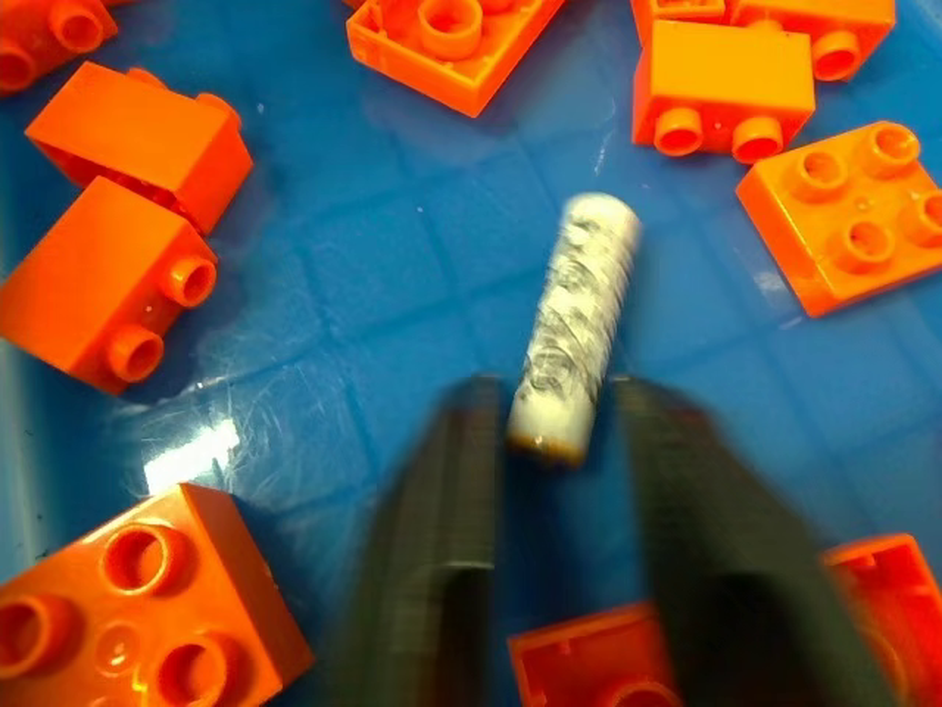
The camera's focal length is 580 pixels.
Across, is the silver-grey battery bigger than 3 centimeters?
No.
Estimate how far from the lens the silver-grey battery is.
10.2 centimeters.
